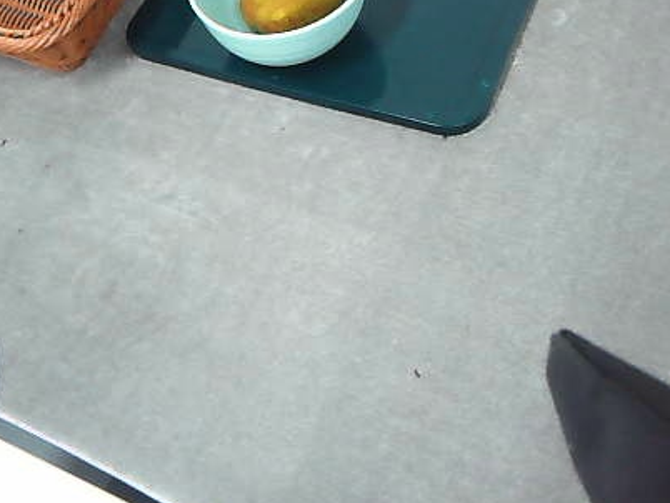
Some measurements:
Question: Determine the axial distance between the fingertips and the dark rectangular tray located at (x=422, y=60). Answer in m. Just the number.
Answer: 0.382

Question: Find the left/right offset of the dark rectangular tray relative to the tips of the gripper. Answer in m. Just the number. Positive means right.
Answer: +0.099

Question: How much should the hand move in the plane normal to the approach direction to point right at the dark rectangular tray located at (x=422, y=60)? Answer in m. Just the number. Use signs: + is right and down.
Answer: [+0.099, +0.035]

